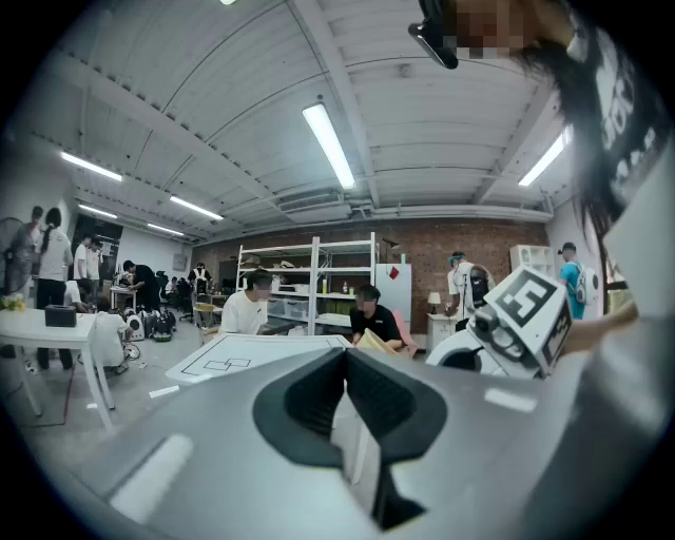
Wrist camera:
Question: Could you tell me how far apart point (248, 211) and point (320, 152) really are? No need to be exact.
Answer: About 2.7 metres

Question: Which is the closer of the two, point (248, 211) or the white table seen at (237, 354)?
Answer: The white table seen at (237, 354)

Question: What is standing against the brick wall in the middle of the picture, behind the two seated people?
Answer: It is a white shelving unit with items on its shelves.

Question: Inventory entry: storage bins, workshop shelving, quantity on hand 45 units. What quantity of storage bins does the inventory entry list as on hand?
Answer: The entry lists 45 units on hand.

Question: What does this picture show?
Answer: It is a fisheye view from a gripper in a busy workshop, with people standing, sitting and crouching around white tables, shelves and equipment.

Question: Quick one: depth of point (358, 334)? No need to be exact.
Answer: About 1.7 metres

